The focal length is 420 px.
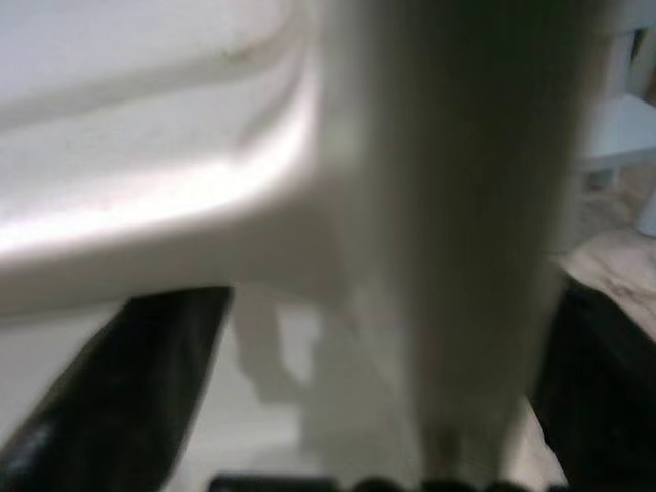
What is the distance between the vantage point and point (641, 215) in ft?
3.190

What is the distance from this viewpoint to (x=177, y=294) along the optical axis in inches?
2.98

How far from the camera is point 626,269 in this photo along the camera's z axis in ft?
2.991

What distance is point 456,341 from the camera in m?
0.080

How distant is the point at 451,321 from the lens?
0.077 m

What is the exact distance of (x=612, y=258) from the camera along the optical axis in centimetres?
93.5

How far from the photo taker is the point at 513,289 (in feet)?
0.240

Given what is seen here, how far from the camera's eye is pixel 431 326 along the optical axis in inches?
3.41

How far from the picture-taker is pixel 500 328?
78 mm
